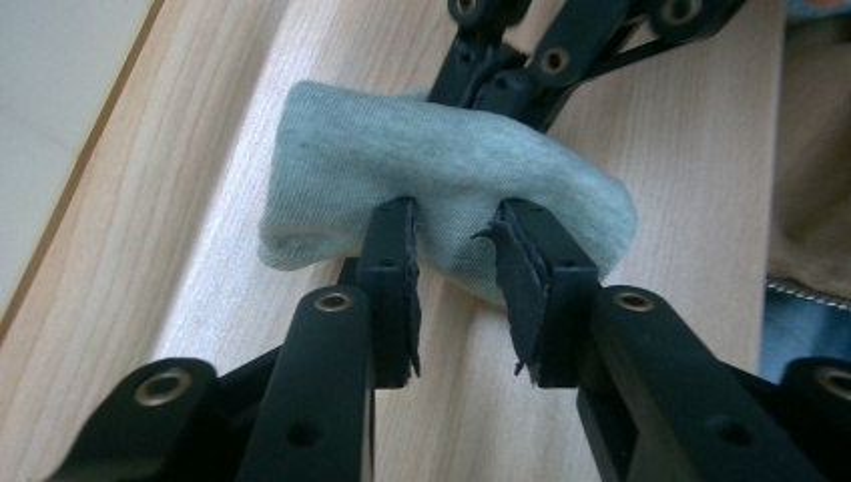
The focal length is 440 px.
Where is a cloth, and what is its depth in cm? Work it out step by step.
Pixel: (370, 149)
Edge pixels: (271, 171), (633, 230)
Span in pixels = √((633 − 271)² + (230 − 171)²) = 367 px
Actual span ≈ 7.1 cm
Distance from the camera = focal length × actual span / span in pixels = 440 × 7.1 / 367 = 8.5 cm
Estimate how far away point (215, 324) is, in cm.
12.7
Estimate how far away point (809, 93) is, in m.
0.19
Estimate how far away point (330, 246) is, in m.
0.10
